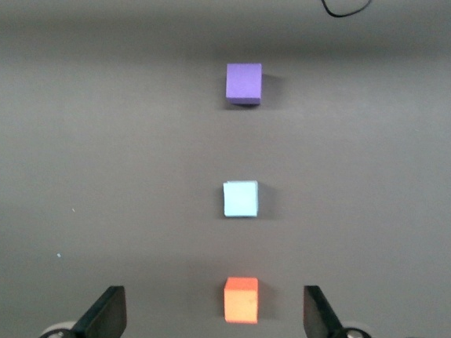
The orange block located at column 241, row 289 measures 0.062 metres across.
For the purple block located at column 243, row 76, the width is 0.062 metres.
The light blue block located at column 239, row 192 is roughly 0.062 metres across.
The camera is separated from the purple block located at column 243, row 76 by 0.541 metres.
